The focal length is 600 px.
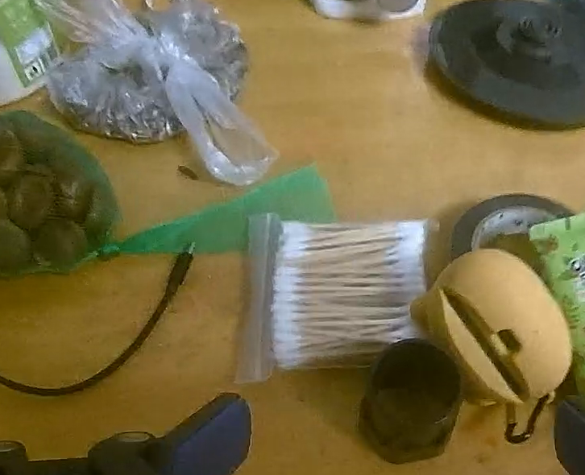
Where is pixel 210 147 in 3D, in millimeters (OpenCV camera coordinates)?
(-47, -50, 336)

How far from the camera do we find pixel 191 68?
0.37 m

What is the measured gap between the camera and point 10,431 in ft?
0.89

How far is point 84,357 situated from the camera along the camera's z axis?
0.29 m

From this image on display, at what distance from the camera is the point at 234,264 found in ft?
1.04

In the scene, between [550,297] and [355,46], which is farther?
[355,46]

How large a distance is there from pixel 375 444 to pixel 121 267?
0.17 meters

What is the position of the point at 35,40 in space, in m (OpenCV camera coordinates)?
(-0.192, -0.143, 0.397)

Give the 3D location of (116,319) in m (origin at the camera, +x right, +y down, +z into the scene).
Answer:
(-0.093, 0.041, 0.304)

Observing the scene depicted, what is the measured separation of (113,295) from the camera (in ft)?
1.03

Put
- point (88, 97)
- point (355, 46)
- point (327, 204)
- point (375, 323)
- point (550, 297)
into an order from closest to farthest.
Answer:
1. point (550, 297)
2. point (375, 323)
3. point (327, 204)
4. point (88, 97)
5. point (355, 46)

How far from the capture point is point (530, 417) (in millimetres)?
236

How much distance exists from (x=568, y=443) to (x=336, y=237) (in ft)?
0.63

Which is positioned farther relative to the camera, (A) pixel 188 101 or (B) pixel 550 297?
(A) pixel 188 101

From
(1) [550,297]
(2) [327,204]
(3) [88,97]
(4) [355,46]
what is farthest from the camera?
(4) [355,46]

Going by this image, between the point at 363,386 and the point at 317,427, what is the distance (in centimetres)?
2.9

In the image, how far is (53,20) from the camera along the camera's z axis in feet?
1.24

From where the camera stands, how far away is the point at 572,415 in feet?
0.37

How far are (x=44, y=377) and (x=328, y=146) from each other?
0.693 ft

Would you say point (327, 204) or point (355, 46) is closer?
point (327, 204)

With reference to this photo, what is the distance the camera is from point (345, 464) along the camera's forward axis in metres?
0.25

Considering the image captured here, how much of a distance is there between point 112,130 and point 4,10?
0.12 m

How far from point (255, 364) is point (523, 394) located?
12.2 cm
